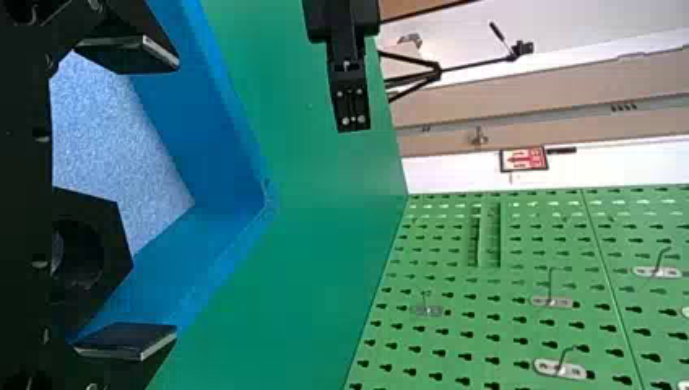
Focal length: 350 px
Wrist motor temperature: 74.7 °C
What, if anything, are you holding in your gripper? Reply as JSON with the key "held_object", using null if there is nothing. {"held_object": null}
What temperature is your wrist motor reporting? My wrist motor is reporting 74.7 °C.
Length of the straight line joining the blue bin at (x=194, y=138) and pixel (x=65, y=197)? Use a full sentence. The actual distance between the blue bin at (x=194, y=138) and pixel (x=65, y=197) is close to 0.144 m.
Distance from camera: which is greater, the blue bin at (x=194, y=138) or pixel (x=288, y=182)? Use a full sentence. Comparing how far the blue bin at (x=194, y=138) and pixel (x=288, y=182) are from the camera, the farther is pixel (x=288, y=182).
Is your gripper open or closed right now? Open
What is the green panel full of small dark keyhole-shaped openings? A pegboard
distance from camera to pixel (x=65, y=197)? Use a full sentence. From the lens, pixel (x=65, y=197) is about 0.193 m away.
